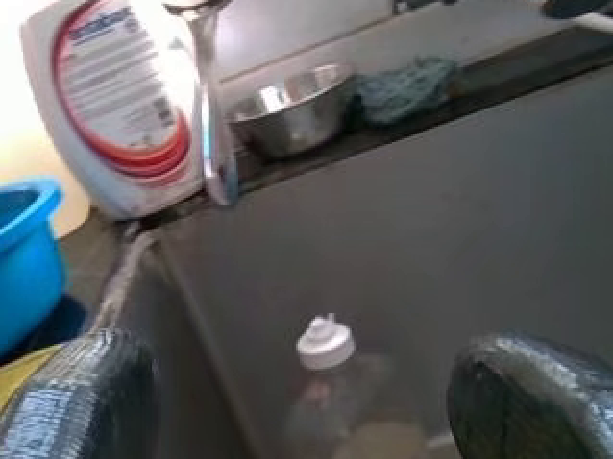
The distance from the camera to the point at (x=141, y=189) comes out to 18.2 inches.
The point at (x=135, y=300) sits 15.7 inches from the camera.
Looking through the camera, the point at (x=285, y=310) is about 19.5 inches away.
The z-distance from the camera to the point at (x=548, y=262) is 19.3 inches.
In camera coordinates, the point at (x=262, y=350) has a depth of 19.9 inches.
